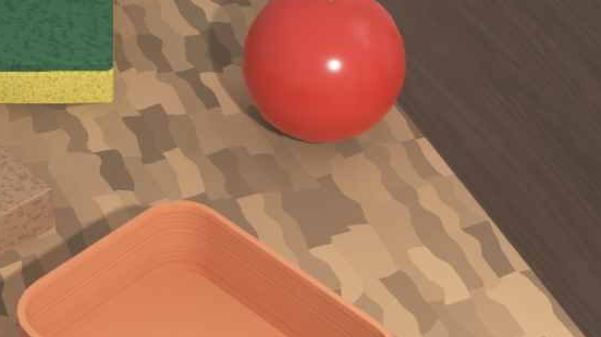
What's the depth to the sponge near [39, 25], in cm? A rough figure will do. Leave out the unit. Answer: 64
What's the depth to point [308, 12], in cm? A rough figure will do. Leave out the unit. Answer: 59
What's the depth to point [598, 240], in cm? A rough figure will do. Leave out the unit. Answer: 151
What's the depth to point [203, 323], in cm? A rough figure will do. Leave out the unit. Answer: 53
